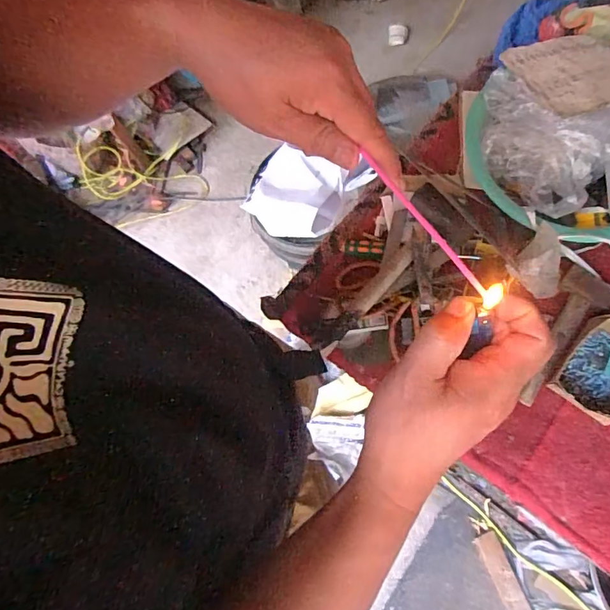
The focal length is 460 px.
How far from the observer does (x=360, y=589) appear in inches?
11.69

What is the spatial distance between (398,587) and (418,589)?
0.056 metres

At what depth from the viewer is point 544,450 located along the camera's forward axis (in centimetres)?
58.9

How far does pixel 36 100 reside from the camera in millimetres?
391

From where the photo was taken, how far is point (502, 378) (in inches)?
10.48

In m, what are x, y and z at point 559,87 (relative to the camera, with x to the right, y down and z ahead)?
(0.385, -0.327, 0.607)

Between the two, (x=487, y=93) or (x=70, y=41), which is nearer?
(x=70, y=41)

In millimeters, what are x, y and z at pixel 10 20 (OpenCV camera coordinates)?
(-192, -193, 338)

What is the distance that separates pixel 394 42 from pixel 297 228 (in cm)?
130.1

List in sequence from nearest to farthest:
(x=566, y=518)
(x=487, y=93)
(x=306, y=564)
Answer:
(x=306, y=564) < (x=566, y=518) < (x=487, y=93)

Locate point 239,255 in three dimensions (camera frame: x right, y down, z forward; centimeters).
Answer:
(-22.0, -19.2, 177.7)

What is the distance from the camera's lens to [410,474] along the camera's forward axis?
0.927ft

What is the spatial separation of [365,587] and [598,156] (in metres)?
0.604

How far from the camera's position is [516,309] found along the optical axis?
284 millimetres

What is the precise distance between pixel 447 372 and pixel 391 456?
64 millimetres

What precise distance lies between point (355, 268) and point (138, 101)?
1.608 m

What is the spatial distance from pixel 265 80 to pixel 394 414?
23.0cm

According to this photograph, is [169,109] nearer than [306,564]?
No

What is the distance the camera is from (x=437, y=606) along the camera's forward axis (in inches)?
50.40

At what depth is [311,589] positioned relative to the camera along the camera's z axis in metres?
0.300

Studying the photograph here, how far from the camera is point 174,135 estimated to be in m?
1.995

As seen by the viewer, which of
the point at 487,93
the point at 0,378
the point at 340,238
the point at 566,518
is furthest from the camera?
the point at 340,238

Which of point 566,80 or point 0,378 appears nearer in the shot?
point 0,378
